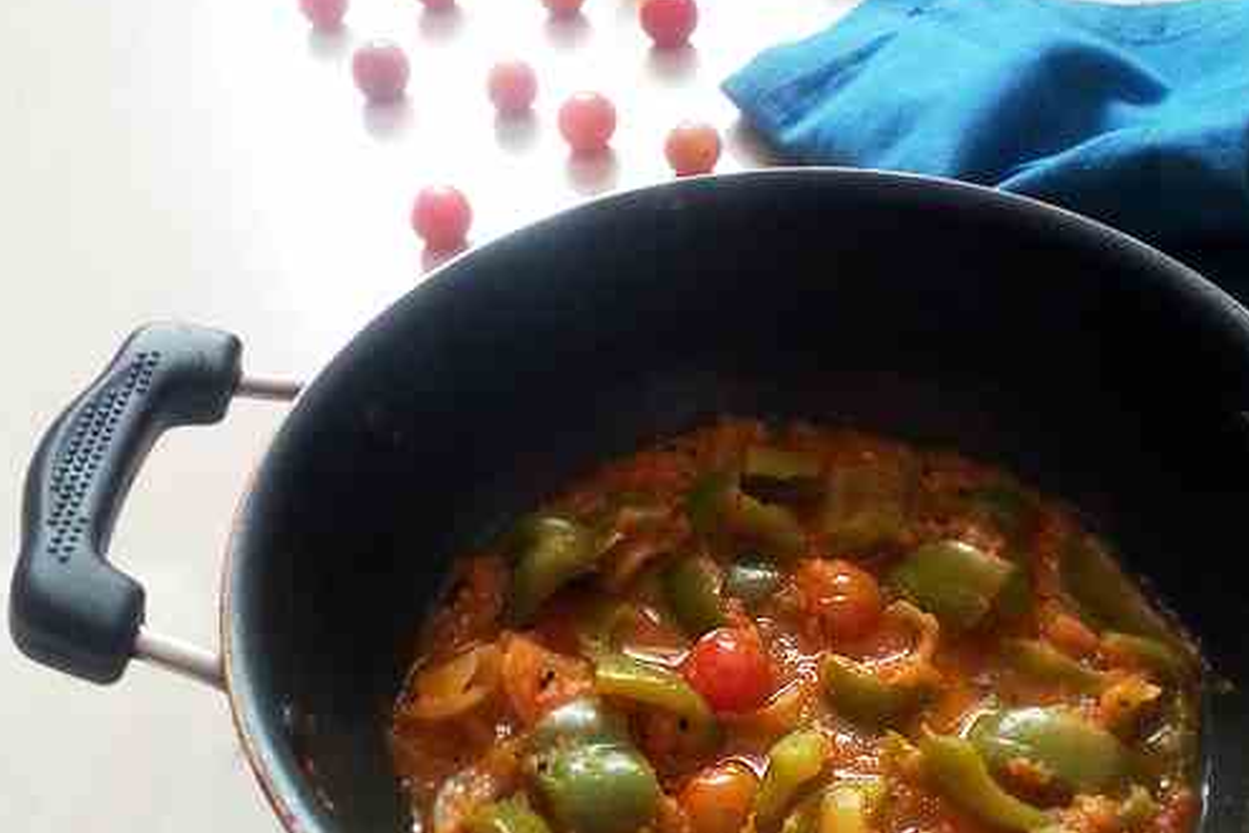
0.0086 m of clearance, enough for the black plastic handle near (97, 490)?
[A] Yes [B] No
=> B
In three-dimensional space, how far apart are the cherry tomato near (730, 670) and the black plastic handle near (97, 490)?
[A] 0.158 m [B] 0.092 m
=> A
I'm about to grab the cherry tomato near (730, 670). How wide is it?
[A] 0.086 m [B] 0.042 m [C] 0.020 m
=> C
